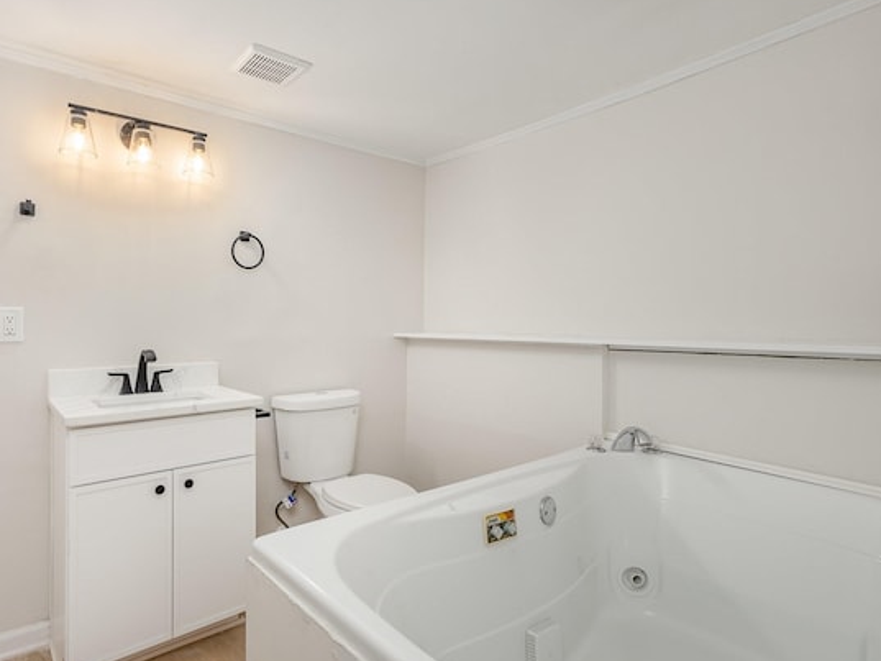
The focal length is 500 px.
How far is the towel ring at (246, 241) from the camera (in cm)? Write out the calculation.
Edges: (246, 230), (246, 270)
Actual size ≈ 18.1 cm
Size in pixels = 270 - 230 = 40 px
Depth = focal length * actual size / size in pixels = 500 * 18.1 / 40 = 226.2 cm
